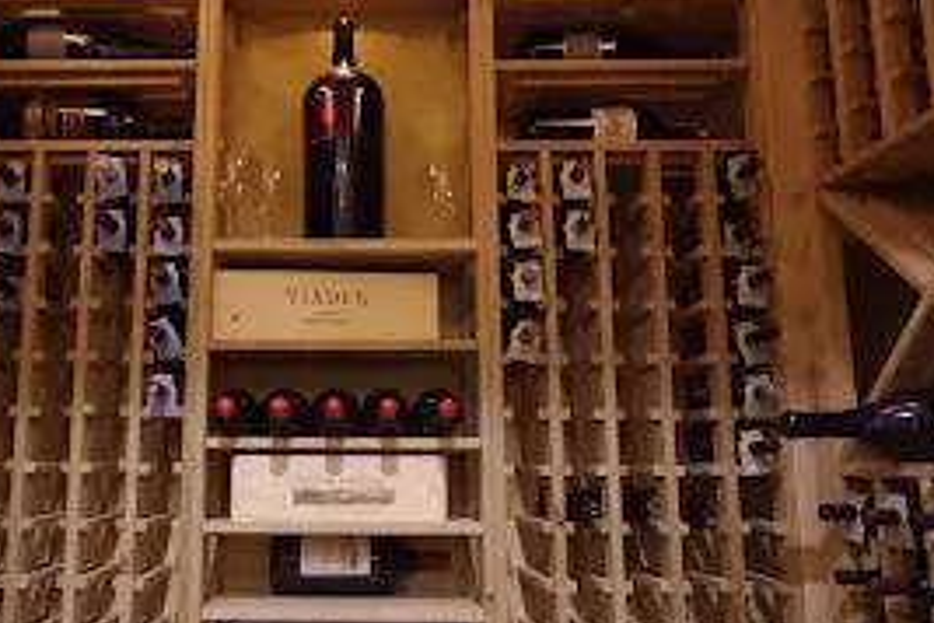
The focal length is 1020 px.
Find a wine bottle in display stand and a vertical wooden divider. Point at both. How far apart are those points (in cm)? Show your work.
Wine bottle in display stand: at (344, 148), depth: about 219.0 cm
Vertical wooden divider: at (487, 369), depth: about 205.4 cm
Offset across the image: about 54.9 cm
Depth offset = 219.0 - 205.4 = 13.6 cm
Total distance = sqrt(offset across the image^2 + depth offset^2) = sqrt(54.9^2 + 13.6^2) = 56.6 cm
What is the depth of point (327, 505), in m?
1.991
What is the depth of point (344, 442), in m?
2.005
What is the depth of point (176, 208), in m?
2.173
